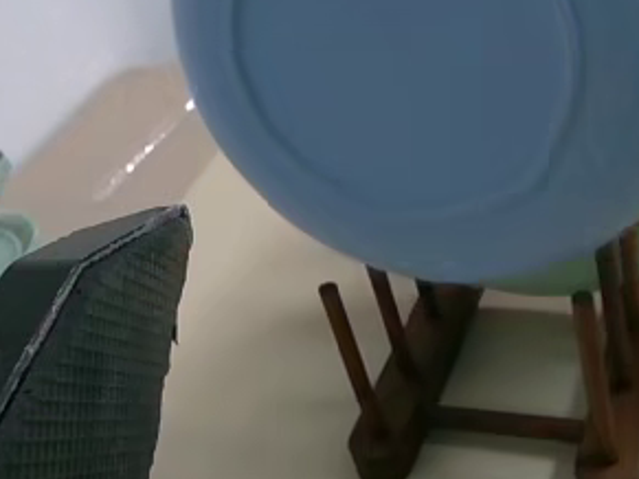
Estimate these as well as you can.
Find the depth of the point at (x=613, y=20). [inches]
About 8.7 inches.
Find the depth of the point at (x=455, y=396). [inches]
About 15.4 inches.
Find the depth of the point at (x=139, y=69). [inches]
About 35.0 inches.
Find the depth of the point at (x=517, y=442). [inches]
About 14.2 inches.
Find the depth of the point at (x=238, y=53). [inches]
About 10.6 inches.
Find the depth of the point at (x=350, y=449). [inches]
About 14.3 inches.
